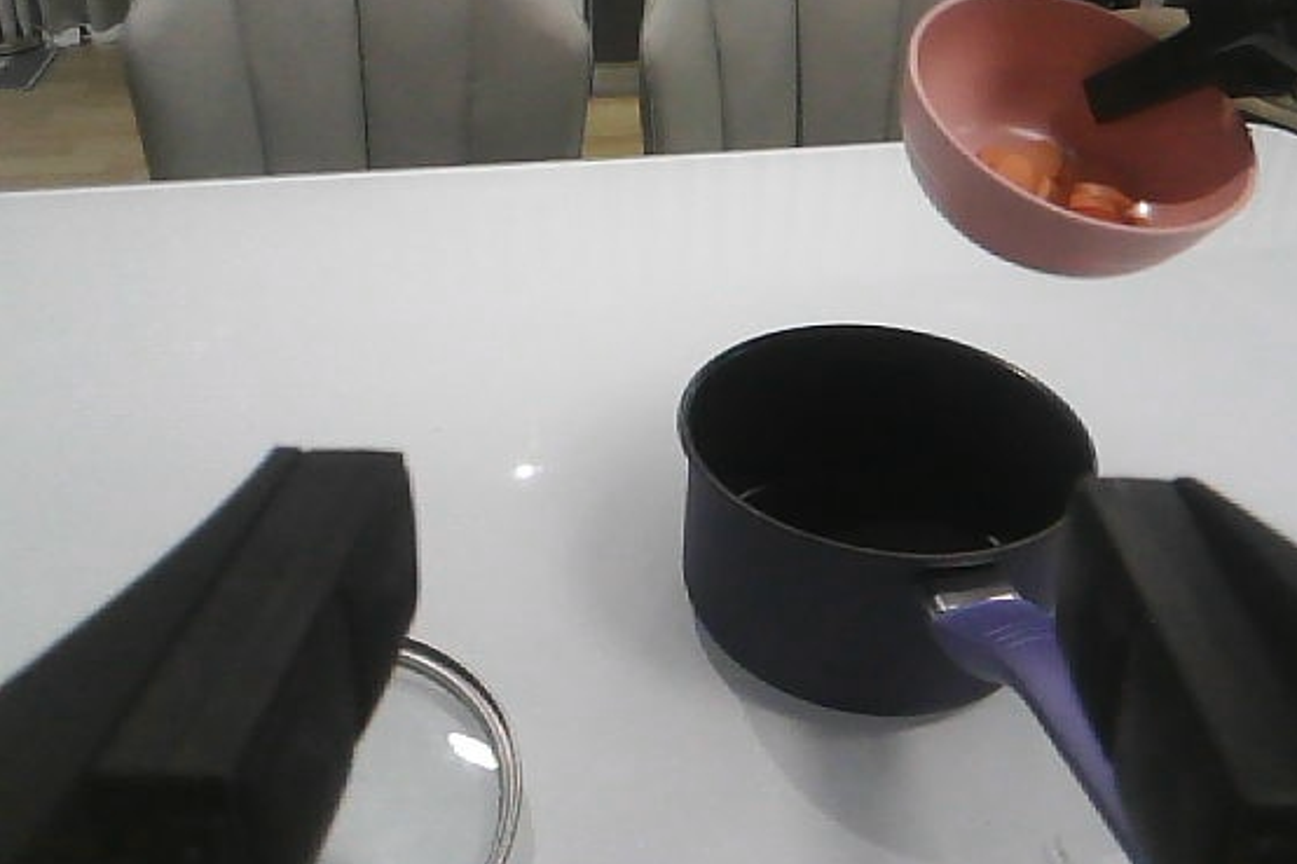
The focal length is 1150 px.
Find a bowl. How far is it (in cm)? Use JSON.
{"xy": [1005, 59], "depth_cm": 46.8}
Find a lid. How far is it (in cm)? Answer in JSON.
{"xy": [427, 816], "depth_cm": 39.9}
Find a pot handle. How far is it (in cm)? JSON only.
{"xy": [998, 638], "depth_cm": 36.7}
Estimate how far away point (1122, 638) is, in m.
0.092
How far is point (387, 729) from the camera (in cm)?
43.0
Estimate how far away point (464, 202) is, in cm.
86.5
